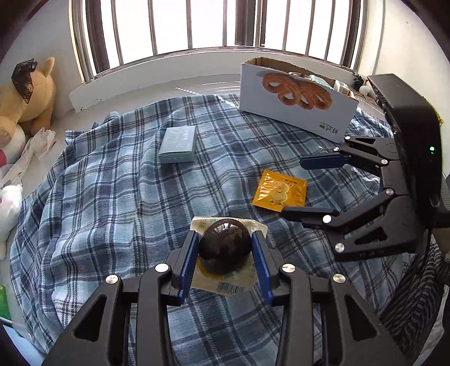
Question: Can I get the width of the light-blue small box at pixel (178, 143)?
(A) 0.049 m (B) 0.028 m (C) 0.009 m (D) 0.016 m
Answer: (A)

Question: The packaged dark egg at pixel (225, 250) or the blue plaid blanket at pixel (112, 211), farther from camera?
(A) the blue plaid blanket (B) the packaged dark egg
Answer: (A)

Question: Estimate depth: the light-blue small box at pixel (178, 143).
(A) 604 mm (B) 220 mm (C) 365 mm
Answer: (B)

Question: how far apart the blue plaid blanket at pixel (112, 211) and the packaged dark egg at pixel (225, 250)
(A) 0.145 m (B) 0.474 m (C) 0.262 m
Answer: (A)

